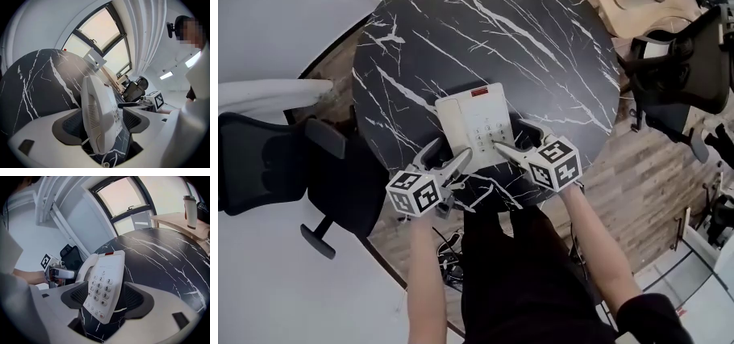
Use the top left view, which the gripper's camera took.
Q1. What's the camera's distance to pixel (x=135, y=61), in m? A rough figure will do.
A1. 1.86 metres or so.

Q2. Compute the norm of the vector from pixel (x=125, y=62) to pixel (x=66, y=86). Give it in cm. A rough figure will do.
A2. Looks like 253 centimetres.

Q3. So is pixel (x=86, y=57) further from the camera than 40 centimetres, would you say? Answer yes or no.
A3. yes

